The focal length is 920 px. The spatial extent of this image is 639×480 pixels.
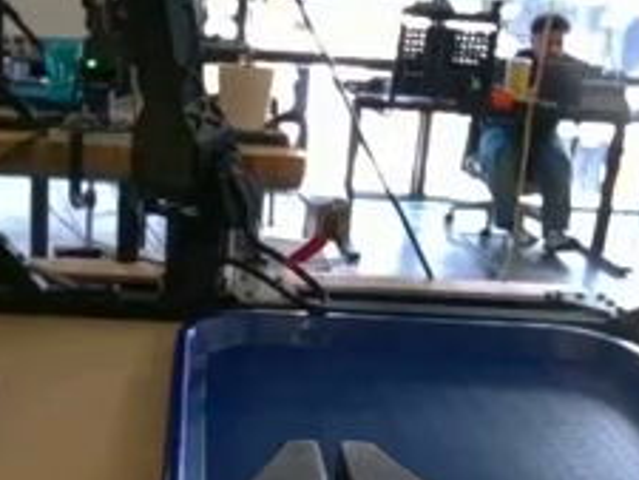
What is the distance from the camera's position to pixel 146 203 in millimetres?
733

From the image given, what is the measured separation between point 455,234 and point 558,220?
1.833 feet

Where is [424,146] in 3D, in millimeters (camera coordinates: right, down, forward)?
(555, -492, 5110)

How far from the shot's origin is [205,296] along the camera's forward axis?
0.769m

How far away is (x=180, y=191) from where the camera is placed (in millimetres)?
717

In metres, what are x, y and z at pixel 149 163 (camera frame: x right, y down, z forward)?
(-0.132, -0.058, 0.711)

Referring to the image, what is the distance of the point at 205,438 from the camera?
0.556 metres

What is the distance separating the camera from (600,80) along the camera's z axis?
5.055 meters

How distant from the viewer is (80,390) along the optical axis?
606mm

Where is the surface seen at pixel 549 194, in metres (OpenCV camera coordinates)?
(1.247, -0.236, 5.197)

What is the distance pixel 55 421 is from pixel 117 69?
0.949 feet

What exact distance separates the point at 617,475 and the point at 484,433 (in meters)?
0.087

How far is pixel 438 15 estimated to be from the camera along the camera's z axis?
4.865 meters

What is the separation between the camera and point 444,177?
5.273 m

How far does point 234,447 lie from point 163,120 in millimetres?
269

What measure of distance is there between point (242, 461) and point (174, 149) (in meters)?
0.271

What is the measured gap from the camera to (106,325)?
74.2 centimetres
